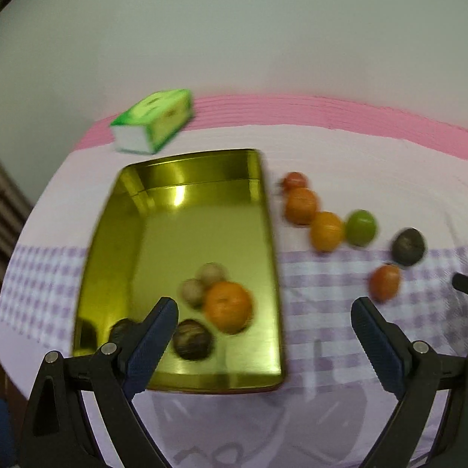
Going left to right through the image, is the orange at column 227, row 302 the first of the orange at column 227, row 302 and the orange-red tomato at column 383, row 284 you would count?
Yes.
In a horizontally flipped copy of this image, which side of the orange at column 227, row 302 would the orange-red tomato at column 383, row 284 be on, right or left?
Left.
